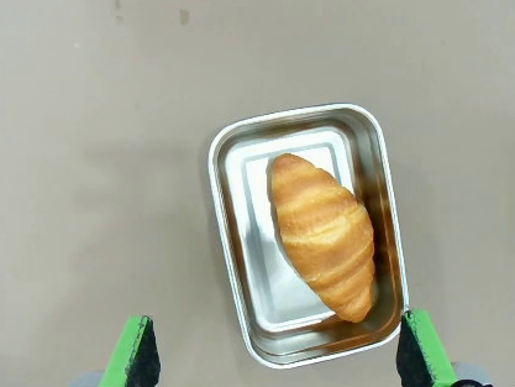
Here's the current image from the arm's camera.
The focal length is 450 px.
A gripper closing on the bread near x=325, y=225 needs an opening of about 67 mm.
